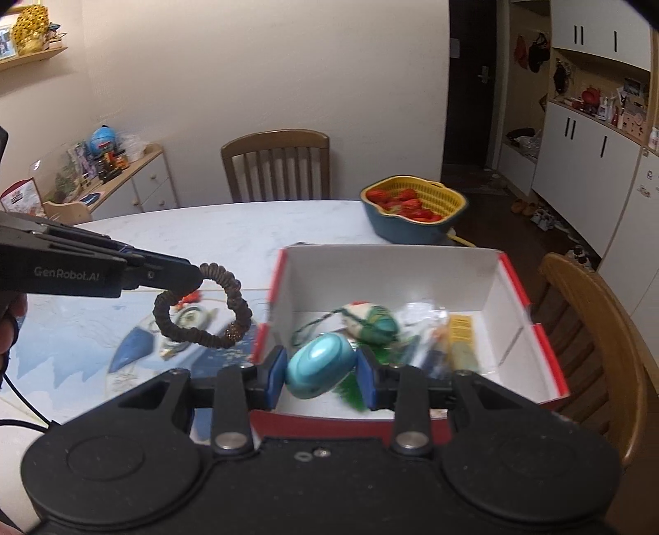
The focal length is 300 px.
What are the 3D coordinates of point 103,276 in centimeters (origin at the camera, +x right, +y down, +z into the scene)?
(-8.8, -0.2, 10.1)

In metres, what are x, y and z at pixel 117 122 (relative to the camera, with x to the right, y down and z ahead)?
(-1.007, -0.777, 1.104)

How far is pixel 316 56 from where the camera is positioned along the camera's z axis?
3.275ft

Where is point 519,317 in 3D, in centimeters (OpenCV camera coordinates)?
(22.0, 4.0, 29.0)

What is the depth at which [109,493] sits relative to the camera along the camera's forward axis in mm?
33

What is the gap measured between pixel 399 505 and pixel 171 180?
1.590 meters

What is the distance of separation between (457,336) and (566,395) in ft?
0.539

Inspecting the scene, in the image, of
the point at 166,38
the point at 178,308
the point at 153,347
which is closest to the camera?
the point at 153,347

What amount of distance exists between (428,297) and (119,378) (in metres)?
0.457

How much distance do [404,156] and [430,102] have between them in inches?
11.34

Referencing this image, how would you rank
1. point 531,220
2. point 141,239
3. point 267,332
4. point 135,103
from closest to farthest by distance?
1. point 267,332
2. point 141,239
3. point 135,103
4. point 531,220

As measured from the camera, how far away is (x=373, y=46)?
37.88 inches

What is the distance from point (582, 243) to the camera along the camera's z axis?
1.642m

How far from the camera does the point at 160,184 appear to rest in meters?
1.230

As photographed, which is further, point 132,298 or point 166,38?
point 166,38

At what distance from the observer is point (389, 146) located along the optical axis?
49.39 inches

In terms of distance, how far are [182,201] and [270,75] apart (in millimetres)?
762

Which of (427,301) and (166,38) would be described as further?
(166,38)

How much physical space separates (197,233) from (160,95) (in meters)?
0.963

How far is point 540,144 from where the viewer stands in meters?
1.839

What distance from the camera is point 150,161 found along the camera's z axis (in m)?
1.126

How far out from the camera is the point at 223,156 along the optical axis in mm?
1166

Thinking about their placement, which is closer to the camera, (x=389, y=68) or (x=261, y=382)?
(x=261, y=382)
